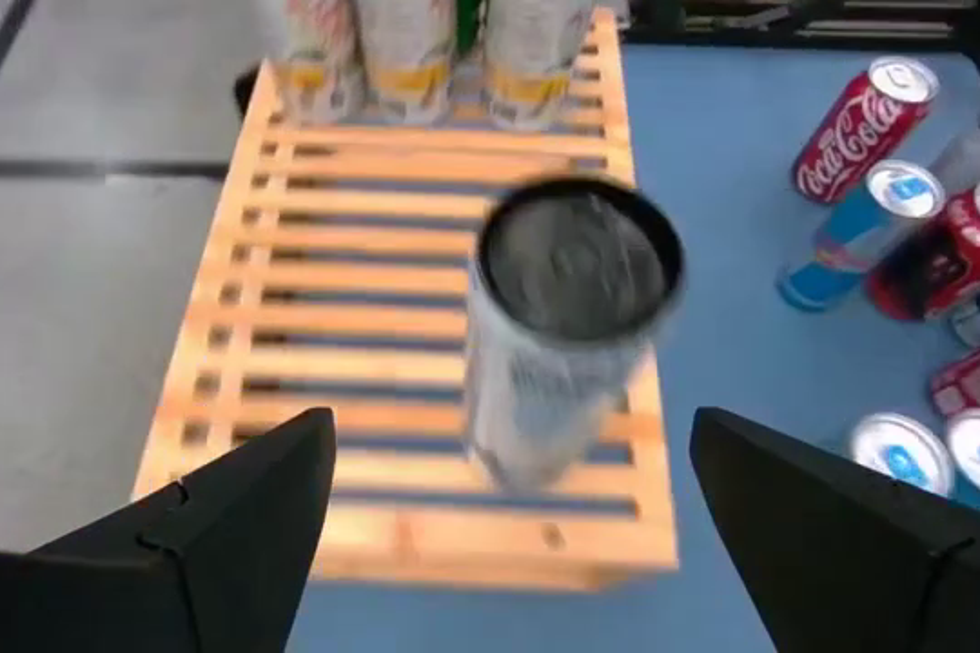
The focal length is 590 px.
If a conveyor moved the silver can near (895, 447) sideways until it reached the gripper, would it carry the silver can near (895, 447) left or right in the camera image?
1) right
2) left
2)
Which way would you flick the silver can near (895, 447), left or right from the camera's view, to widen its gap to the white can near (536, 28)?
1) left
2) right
2)
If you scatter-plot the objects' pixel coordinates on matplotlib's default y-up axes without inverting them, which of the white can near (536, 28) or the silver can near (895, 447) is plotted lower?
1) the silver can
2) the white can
2)
